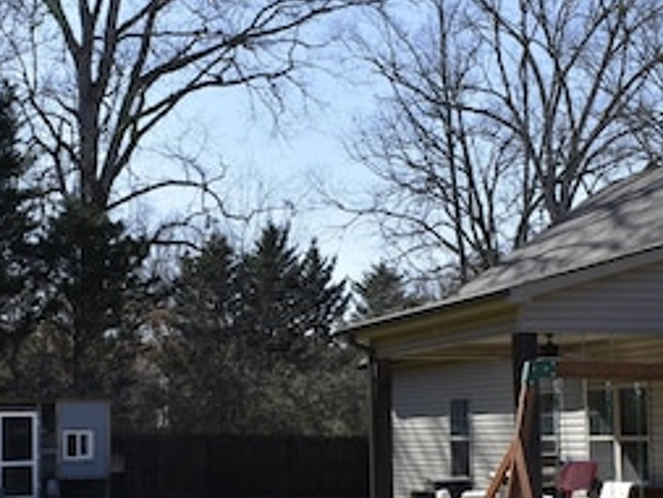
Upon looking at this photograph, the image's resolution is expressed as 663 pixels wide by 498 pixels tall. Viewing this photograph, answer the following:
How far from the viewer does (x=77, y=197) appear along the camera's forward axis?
29833mm

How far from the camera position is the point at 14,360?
28459 millimetres

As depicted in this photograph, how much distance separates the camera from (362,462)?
91.2 ft

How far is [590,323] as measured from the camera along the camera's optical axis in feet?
42.3

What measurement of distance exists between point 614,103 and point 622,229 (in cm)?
1856

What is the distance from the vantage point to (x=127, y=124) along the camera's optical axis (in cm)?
3288

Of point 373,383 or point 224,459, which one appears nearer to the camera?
point 373,383

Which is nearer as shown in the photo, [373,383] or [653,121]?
[373,383]

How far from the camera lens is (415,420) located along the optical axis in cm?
2224

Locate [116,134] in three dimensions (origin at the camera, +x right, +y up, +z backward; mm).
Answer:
(-5661, 2980, -32639)

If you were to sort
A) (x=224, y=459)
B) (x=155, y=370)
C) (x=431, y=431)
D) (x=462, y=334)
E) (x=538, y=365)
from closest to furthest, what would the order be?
1. (x=538, y=365)
2. (x=462, y=334)
3. (x=431, y=431)
4. (x=224, y=459)
5. (x=155, y=370)

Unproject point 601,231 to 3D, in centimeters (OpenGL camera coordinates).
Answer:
(418, 25, -1917)

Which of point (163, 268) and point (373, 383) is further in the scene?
point (163, 268)

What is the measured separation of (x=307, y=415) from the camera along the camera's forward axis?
30.6 metres

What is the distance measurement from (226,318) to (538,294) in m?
22.5

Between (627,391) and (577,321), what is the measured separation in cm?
468

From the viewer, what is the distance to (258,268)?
38.2 meters

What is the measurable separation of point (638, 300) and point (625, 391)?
164 inches

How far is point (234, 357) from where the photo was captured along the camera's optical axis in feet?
101

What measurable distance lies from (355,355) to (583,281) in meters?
22.6

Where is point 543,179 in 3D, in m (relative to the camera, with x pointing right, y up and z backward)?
(6.17, 2.00, -36.10)

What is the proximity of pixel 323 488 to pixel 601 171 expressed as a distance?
1434cm

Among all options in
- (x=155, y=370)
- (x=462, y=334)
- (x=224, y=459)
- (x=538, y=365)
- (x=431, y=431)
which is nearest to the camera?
(x=538, y=365)
